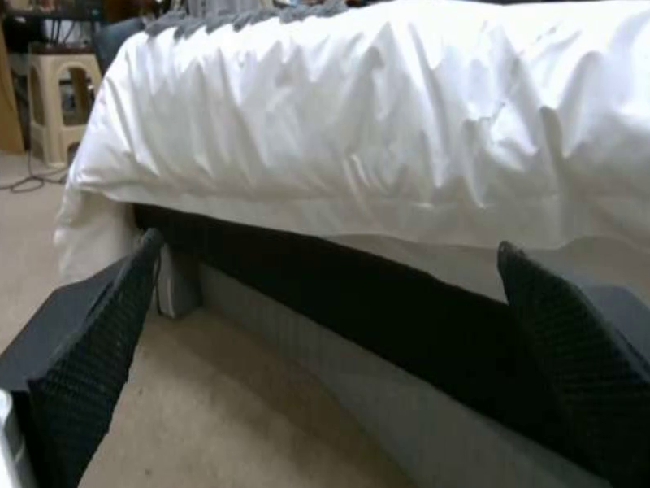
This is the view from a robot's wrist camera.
From where the picture was taken, the spot at x=325, y=215 is about 52.2 centimeters away.
The spot at x=344, y=72 appears at a camera distance of 47.8 centimeters.
Measured point to point, the spot at x=376, y=137 and the spot at x=19, y=58 are 236.3 centimeters apart.
Measured from the camera, the farther of the spot at x=314, y=453 and the spot at x=19, y=58 is the spot at x=19, y=58.
